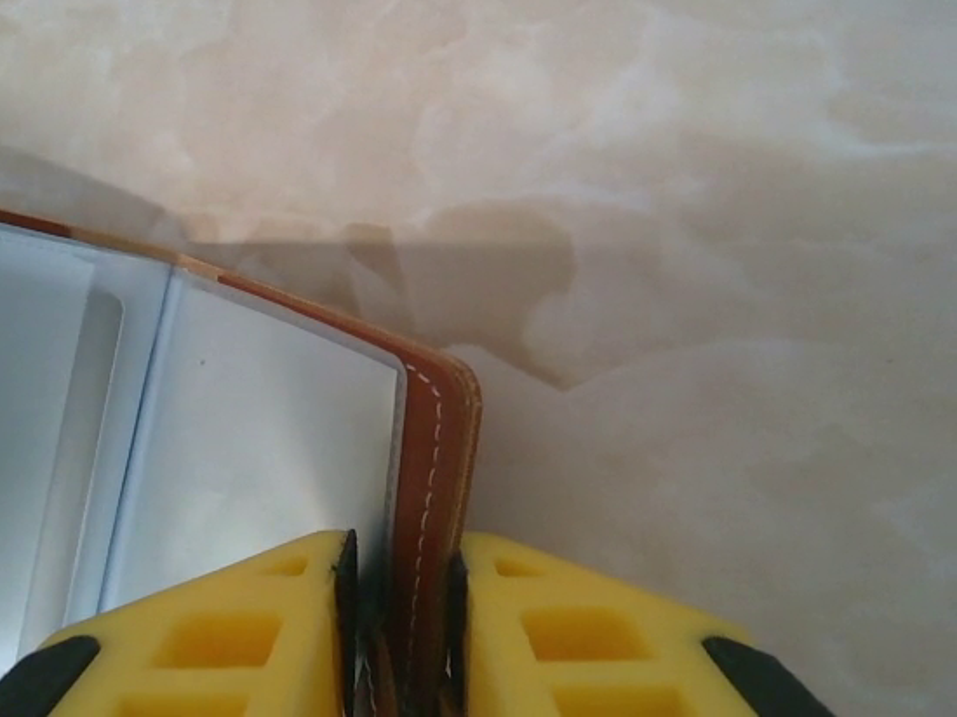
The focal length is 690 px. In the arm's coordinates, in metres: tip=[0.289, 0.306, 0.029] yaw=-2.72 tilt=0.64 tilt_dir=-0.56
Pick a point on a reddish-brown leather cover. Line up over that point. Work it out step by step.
Reddish-brown leather cover: at (444, 395)
Spot straight below the gripper: (405, 565)
Error right in the image ≈ 0.007 m
Error up in the image ≈ 0.023 m
Image right, in the arm's axes = (cos(yaw), sin(yaw)) = (cos(-2.72), sin(-2.72)) = (-0.912, -0.409)
Image up, in the arm's axes = (-sin(yaw), cos(yaw)) = (0.409, -0.912)
Move = error right * image right + error up * image up = 0.007 * (-0.912, -0.409) + 0.023 * (0.409, -0.912) = (0.003, -0.024) m
New position = tip + move = (0.289, 0.306) + (0.003, -0.024) = (0.292, 0.282) m
Distance to move = sqrt(0.003^2 + (-0.024)^2) = 0.024 m
Lined up before the move (within 0.02 m)? 0.024 >= 0.02, so no
